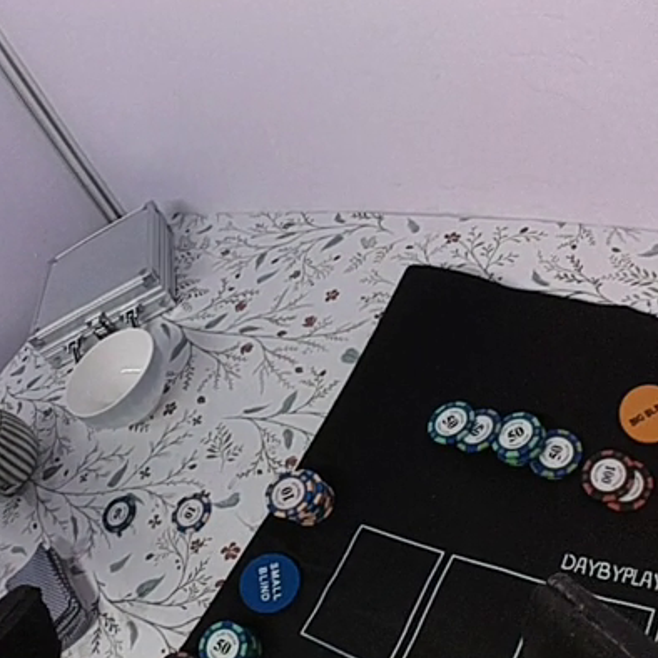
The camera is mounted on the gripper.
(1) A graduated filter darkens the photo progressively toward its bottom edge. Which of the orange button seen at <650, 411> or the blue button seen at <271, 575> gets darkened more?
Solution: The blue button.
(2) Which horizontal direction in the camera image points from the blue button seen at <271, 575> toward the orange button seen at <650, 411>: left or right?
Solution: Right.
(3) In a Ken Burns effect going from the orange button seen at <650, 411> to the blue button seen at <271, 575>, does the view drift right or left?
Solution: Left.
